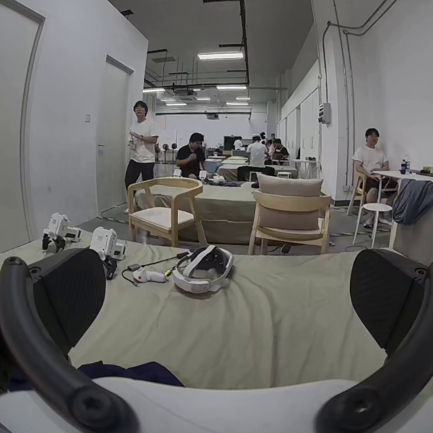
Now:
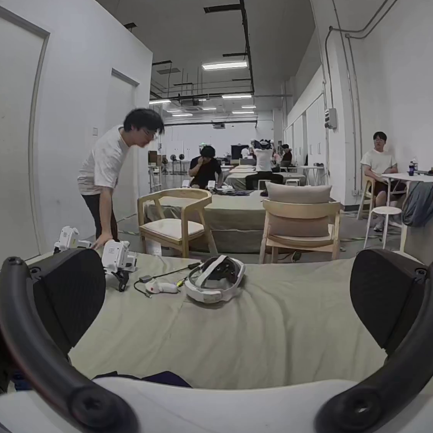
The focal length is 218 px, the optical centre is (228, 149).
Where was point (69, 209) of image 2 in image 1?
[59, 195]
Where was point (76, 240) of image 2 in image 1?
[65, 226]
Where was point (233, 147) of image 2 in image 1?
[226, 138]
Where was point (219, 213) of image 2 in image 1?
[209, 203]
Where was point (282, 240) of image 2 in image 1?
[271, 232]
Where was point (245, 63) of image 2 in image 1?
[241, 55]
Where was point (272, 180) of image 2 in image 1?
[264, 172]
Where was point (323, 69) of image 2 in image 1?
[320, 64]
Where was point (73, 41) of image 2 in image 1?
[68, 27]
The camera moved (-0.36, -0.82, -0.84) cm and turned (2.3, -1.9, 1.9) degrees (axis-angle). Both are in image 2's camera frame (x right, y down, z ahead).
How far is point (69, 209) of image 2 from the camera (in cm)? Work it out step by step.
In image 1: (59, 195)
Lens distortion: too large to triangulate
Estimated depth ~ 194.6 cm
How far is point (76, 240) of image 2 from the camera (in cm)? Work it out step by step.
In image 1: (65, 226)
Lens distortion: too large to triangulate
Estimated depth ~ 89.4 cm
